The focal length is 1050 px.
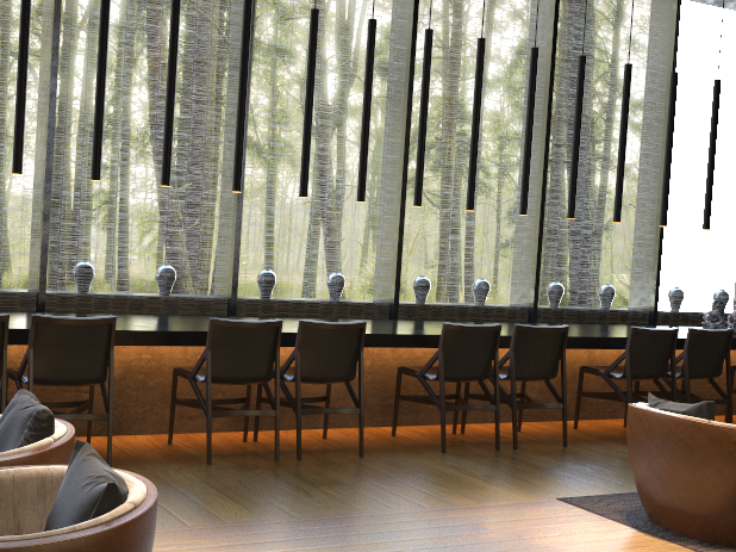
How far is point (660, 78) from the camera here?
10.5 m

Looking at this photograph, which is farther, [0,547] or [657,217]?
[657,217]

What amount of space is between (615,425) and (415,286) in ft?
6.69

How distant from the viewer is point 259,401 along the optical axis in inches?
261

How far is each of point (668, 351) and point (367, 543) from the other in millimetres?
3949

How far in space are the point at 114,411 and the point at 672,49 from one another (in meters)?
6.70

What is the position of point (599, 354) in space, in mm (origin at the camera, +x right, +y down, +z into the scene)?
(1835, 625, 8533)

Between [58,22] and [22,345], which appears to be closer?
[22,345]

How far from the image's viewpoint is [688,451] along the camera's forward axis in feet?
16.4

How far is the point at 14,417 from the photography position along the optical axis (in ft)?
12.0

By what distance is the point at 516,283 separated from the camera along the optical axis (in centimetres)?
967

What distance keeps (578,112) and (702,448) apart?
12.8 feet

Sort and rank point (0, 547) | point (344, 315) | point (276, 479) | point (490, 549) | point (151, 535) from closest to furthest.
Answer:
point (0, 547), point (151, 535), point (490, 549), point (276, 479), point (344, 315)

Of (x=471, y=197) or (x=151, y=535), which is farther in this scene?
(x=471, y=197)

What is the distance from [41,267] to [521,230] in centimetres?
436

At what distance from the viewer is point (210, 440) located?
5931 mm

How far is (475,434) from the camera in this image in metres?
7.50

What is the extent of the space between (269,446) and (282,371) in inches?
20.2

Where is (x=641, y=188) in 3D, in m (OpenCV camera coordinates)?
(2.71, -0.86, 10.68)

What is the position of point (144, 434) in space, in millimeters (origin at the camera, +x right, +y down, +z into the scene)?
(-1415, 1004, 6604)

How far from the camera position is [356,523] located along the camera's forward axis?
4.94 metres

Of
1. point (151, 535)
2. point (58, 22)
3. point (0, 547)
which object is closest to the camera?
point (0, 547)

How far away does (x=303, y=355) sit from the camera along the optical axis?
632cm
